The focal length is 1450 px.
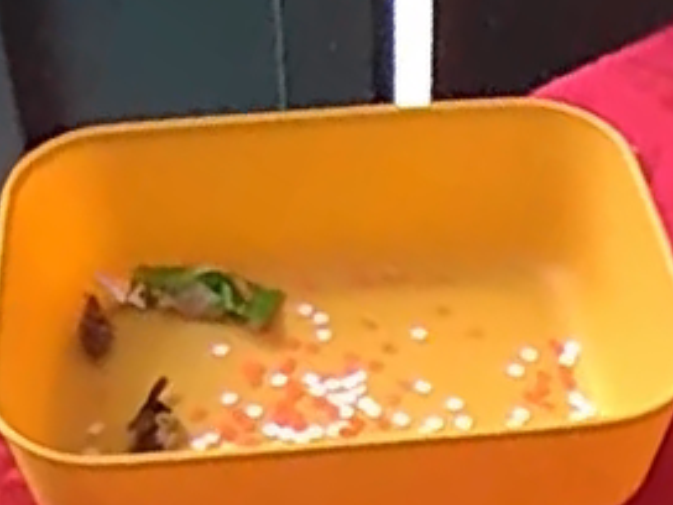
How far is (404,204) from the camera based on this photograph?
48.2 centimetres

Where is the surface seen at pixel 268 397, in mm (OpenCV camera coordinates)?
(-21, 45, 451)

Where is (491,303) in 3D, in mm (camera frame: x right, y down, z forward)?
(52, 17, 484)

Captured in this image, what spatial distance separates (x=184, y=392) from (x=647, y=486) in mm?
143

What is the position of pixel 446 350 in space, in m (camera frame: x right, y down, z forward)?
(0.036, 0.032, 0.470)

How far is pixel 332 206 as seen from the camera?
484mm

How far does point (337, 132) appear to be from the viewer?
1.566 ft

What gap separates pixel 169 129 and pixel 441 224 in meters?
0.10

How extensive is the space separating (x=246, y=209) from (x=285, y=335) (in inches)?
1.74

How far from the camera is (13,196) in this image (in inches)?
17.72

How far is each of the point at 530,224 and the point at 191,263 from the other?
0.11 m

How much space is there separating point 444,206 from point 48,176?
0.13 metres

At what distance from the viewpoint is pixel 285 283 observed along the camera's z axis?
490 millimetres

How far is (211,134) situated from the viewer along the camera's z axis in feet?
1.56

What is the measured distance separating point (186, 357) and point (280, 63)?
0.838 ft

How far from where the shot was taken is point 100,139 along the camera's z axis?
46.4 centimetres

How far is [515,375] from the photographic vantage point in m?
0.46

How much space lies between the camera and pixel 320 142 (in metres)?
0.48
